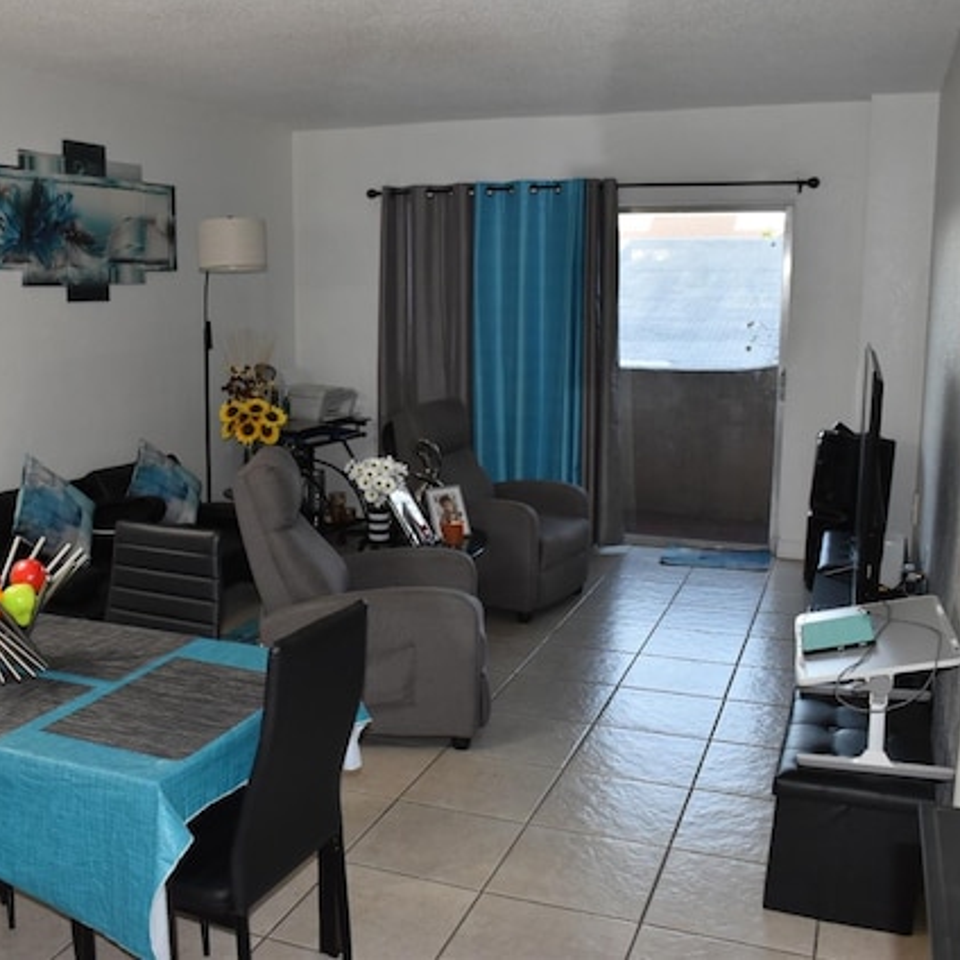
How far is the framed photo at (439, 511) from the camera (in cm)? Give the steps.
Edge pixels: (452, 484), (464, 533)
Real size: about 23.3 cm
Apparent size = sqrt((464 - 452)^2 + (533 - 484)^2) = 50 px
Focal length: about 1200 px
Depth = focal length * real size / apparent size = 1200 * 23.3 / 50 = 559.2 cm
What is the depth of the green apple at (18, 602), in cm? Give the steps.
Edge pixels: (23, 582), (23, 628)
Real size: about 11.0 cm
Apparent size = 628 - 582 = 46 px
Depth = focal length * real size / apparent size = 1200 * 11.0 / 46 = 287.0 cm
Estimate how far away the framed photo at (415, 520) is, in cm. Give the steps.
Edge pixels: (394, 489), (427, 546)
Real size: about 28.9 cm
Apparent size = sqrt((427 - 394)^2 + (546 - 489)^2) = 66 px
Depth = focal length * real size / apparent size = 1200 * 28.9 / 66 = 525.5 cm
